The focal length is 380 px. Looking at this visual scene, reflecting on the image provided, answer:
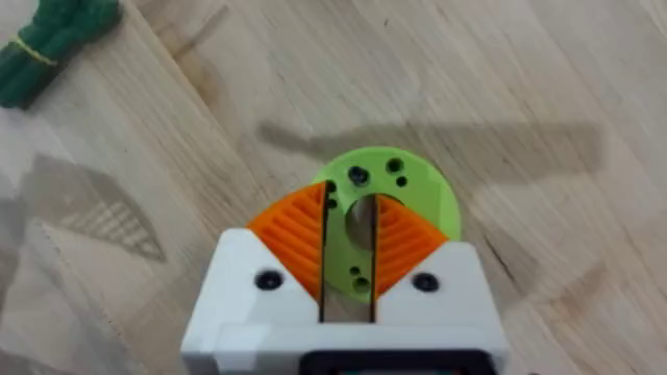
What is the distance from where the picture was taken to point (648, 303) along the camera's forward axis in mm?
217

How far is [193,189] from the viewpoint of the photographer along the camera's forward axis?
23.8 centimetres

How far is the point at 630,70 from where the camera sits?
0.705 ft

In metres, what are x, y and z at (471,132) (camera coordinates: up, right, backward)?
(0.029, 0.078, -0.223)

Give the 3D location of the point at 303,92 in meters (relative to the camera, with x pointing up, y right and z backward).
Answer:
(0.055, -0.021, -0.231)

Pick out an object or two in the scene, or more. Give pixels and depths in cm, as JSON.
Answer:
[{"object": "green disc", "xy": [425, 193], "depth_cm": 20.7}]

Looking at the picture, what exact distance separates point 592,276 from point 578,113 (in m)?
0.095

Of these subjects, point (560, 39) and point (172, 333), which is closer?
point (560, 39)

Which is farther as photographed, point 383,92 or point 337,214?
point 383,92

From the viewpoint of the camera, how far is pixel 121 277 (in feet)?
0.805

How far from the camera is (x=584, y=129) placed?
218 mm

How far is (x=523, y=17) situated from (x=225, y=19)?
17.6cm

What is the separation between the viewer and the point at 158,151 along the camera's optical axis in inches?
9.43

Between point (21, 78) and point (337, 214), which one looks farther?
point (21, 78)

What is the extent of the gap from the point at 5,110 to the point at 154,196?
0.114 m

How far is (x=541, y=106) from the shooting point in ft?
0.720

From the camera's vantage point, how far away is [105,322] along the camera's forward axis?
248 millimetres

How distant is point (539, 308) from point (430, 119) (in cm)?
12.8
